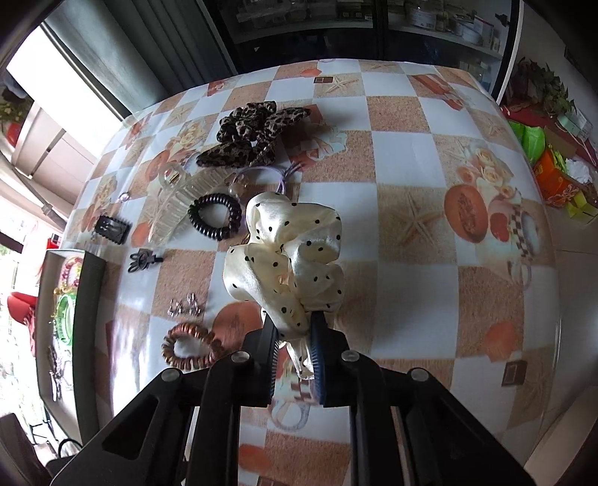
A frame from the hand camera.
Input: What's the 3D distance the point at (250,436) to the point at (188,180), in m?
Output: 0.220 m
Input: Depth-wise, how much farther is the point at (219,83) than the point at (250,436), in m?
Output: 0.170 m
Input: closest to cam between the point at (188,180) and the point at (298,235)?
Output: the point at (298,235)
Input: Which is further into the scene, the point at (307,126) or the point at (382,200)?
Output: the point at (307,126)
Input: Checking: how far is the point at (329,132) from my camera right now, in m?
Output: 0.202 m
